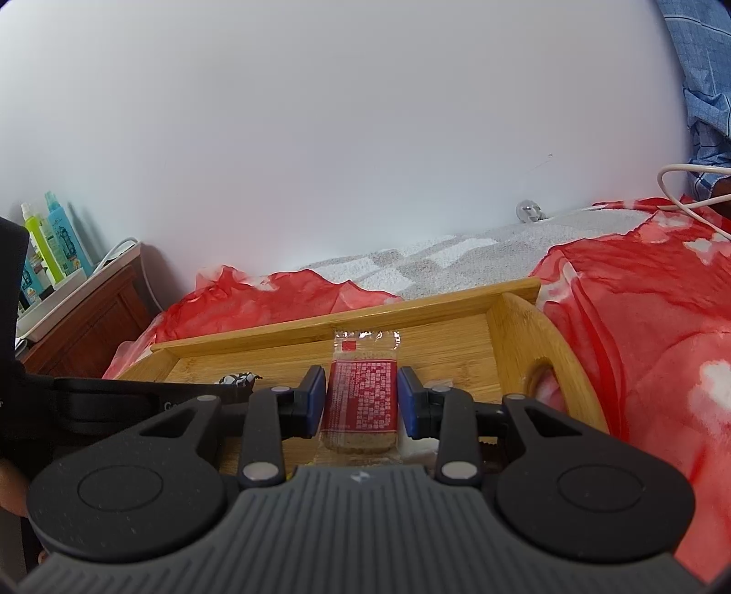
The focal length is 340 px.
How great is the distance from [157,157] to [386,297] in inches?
18.18

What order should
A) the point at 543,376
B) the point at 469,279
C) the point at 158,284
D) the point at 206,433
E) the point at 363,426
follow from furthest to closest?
the point at 158,284 > the point at 469,279 > the point at 543,376 > the point at 363,426 > the point at 206,433

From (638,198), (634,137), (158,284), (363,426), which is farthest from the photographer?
(158,284)

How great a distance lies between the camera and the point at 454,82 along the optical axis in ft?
1.199

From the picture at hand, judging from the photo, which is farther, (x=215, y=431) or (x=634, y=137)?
(x=634, y=137)

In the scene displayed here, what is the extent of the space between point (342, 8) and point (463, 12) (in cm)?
15.6

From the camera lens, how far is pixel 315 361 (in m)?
0.249

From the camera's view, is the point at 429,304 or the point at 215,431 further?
the point at 429,304

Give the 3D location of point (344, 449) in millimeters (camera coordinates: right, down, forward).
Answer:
(-7, 59, 118)

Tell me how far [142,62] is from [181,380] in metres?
0.512

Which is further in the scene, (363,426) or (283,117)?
(283,117)

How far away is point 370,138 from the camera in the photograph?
422mm

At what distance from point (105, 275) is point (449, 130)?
579 mm

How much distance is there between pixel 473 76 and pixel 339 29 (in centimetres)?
18.5

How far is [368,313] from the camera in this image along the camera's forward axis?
0.835 ft

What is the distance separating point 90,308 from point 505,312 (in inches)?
21.80

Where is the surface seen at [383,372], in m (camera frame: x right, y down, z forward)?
(0.009, 0.033, 0.138)

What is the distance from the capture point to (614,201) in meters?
0.378

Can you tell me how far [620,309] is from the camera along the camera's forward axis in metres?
0.193

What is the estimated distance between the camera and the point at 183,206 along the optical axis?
512 mm

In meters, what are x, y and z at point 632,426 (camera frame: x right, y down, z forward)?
(0.137, 0.069, 0.121)

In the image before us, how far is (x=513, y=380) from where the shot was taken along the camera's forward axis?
16.5 cm

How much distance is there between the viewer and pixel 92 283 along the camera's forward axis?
42.5cm
